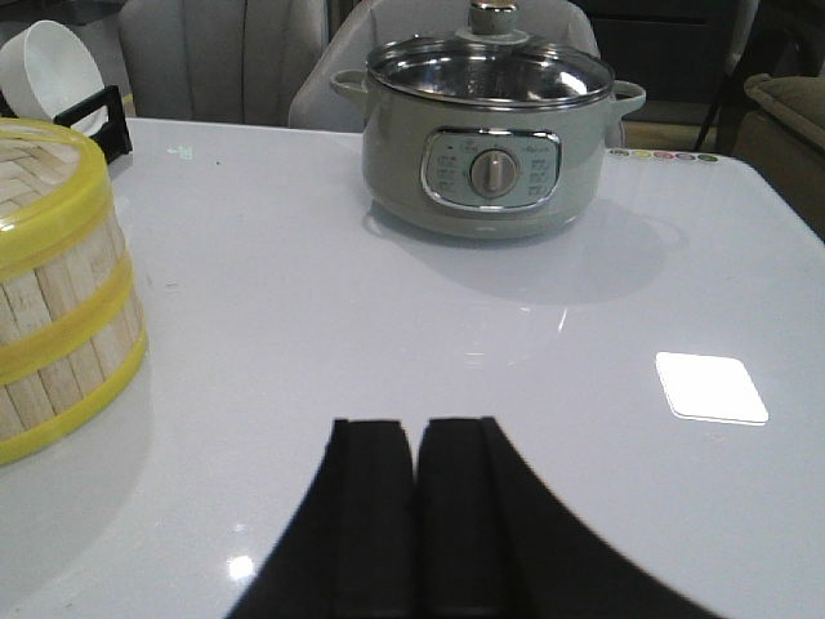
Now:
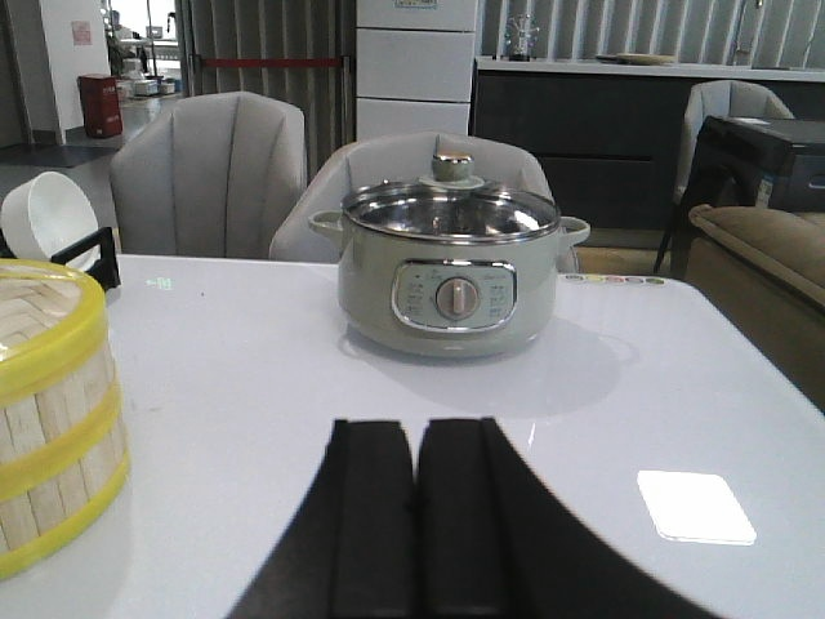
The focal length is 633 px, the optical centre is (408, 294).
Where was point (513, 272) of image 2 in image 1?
[558, 144]
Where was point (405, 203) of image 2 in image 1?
[437, 62]
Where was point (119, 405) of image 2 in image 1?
[131, 281]
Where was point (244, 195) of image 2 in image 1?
[261, 55]
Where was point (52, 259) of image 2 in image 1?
[55, 120]
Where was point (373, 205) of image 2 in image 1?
[401, 64]
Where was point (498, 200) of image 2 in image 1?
[543, 60]
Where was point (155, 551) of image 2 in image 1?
[175, 430]
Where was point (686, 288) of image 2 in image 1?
[742, 166]
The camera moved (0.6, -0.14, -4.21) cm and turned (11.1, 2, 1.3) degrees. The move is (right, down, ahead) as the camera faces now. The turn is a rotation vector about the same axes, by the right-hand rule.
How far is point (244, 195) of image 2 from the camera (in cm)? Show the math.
Match in image 1: (261, 55)
Lens distortion: small
With the camera's turn undone = (261, 55) rotated by (-11.1, -2, -1.3) degrees = (242, 189)
Disparity in y = 189 − 195 = -6 px, too small to triangulate
Depth by eye ≈ 151.3 cm
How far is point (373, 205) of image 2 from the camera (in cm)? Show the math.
Match in image 1: (401, 64)
Lens distortion: small
With the camera's turn undone = (401, 64) rotated by (-11.1, -2, -1.3) degrees = (376, 196)
Disparity in y = 196 − 205 = -9 px, too small to triangulate
Depth by eye ≈ 69.0 cm
